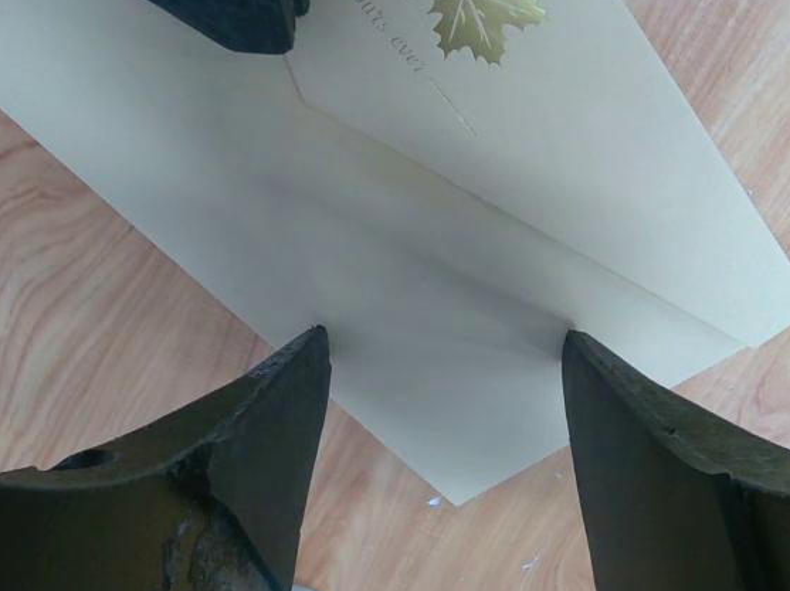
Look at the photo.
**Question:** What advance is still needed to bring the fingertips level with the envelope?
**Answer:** 0.6 inches.

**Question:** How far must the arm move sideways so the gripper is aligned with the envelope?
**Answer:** Right by 0.2 inches.

